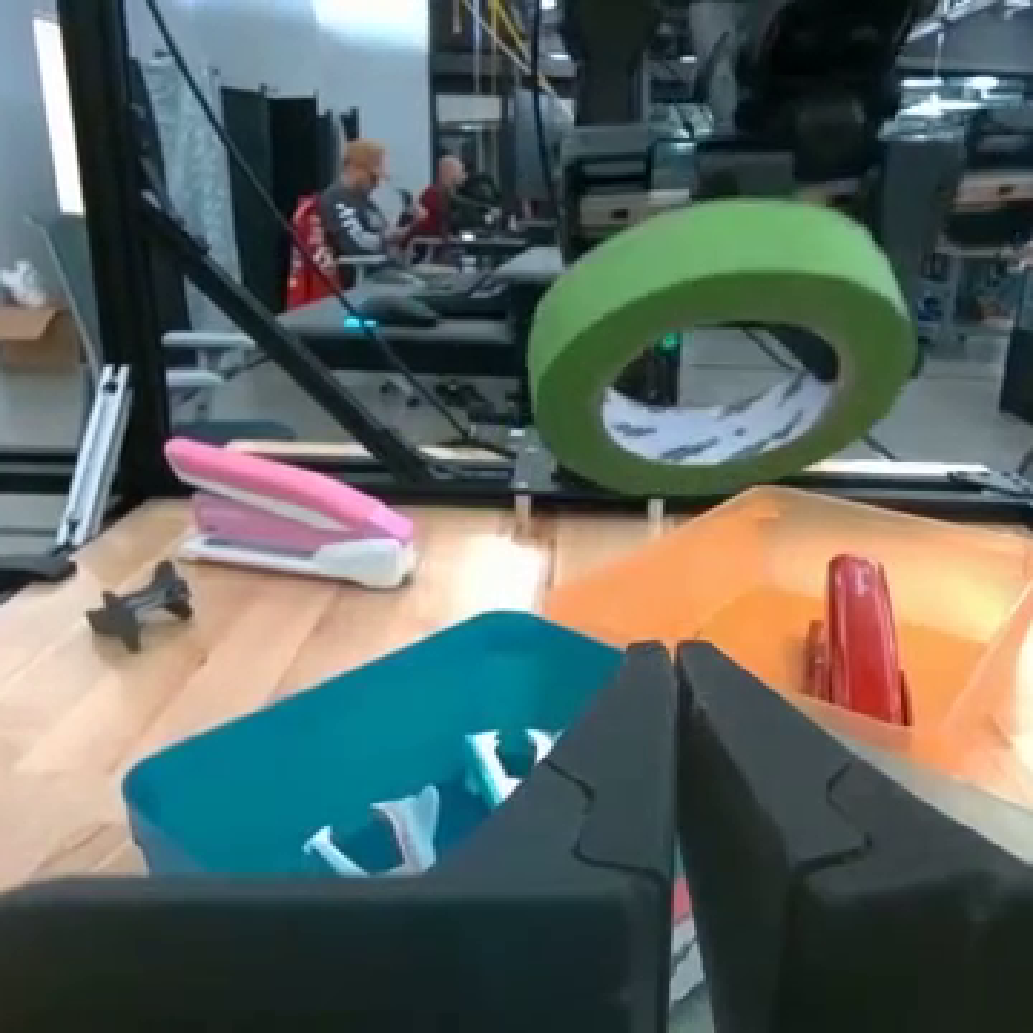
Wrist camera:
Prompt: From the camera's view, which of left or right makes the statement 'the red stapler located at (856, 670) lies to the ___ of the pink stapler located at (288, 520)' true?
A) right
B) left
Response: A

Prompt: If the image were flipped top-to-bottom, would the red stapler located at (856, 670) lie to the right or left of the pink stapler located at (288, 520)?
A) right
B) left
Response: A

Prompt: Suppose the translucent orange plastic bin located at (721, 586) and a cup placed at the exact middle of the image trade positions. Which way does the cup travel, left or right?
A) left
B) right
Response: B

